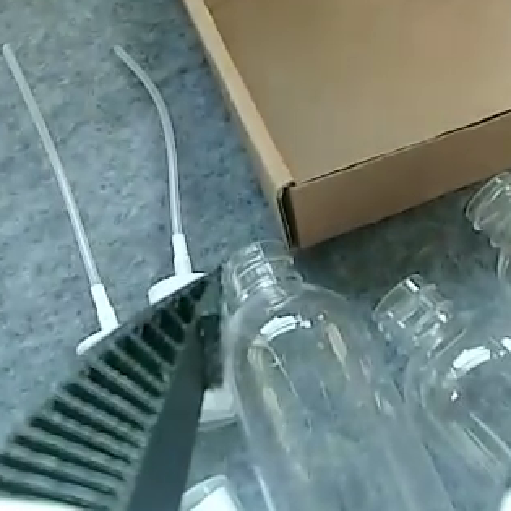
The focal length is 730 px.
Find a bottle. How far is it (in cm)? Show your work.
Location: (360, 503)
Edges: (253, 456), (397, 393)
Size in pixels = √((397 - 253)² + (456 - 393)²) = 157 px
Real size ≈ 4.4 cm
Distance from the camera = focal length × real size / size in pixels = 730 × 4.4 / 157 = 20.5 cm
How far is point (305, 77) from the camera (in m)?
0.260
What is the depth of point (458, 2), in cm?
26.6
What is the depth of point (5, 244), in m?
0.245
